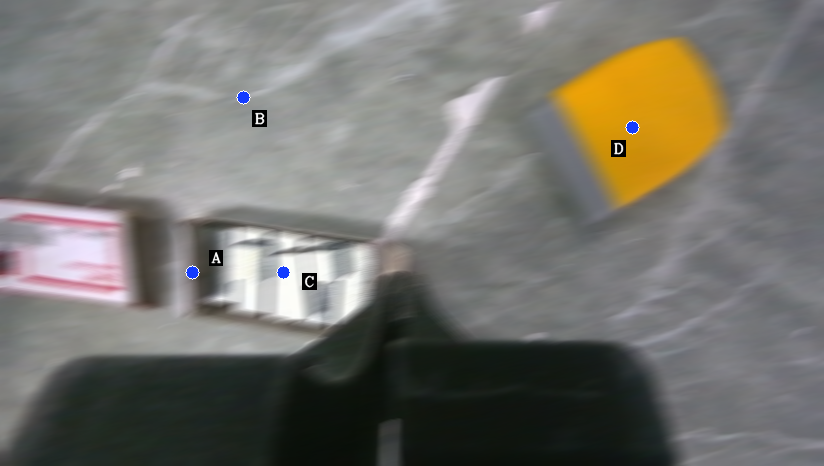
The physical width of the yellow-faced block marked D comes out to 0.053 metres.
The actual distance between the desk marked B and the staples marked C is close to 0.068 metres.
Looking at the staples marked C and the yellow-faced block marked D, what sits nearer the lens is the yellow-faced block.
